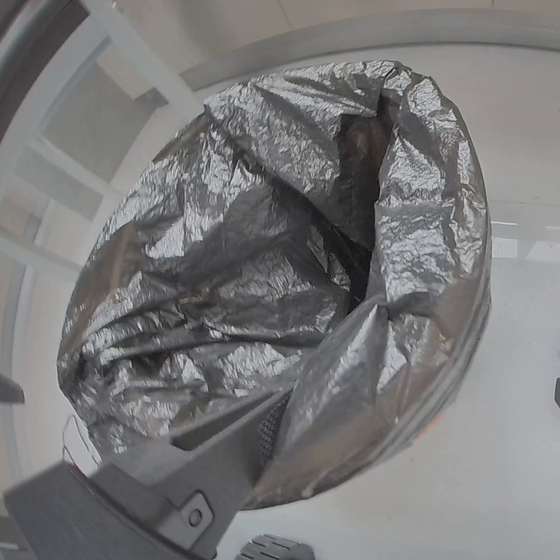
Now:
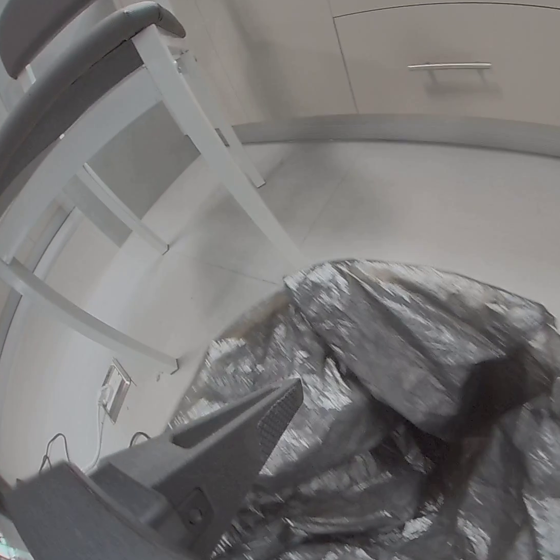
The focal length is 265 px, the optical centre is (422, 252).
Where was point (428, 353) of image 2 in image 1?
[306, 119]
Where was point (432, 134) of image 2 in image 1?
[369, 38]
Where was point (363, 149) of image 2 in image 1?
[304, 65]
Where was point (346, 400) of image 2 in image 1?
[252, 185]
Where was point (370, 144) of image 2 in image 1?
[311, 60]
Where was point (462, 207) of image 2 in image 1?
hidden
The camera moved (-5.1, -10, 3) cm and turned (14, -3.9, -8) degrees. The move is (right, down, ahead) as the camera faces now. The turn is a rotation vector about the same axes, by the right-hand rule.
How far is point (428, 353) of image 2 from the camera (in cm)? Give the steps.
Match in image 1: (306, 119)
Lens distortion: too large to triangulate
Depth ≈ 12.9 cm
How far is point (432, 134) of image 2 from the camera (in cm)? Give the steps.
Match in image 1: (369, 38)
Lens distortion: too large to triangulate
Depth ≈ 64.6 cm
